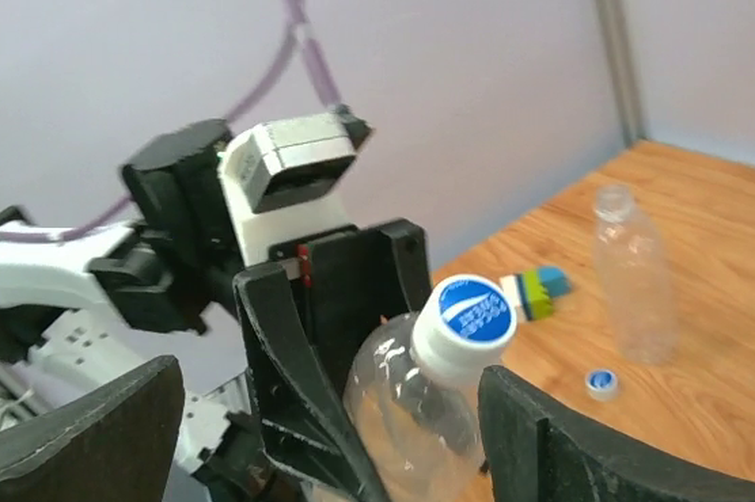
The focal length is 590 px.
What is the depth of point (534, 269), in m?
0.76
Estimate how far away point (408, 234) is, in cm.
28.3
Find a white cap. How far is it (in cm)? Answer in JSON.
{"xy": [466, 318], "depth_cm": 19.3}
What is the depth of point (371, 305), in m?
0.30
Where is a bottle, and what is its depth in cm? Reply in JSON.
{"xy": [427, 352], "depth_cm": 20.1}
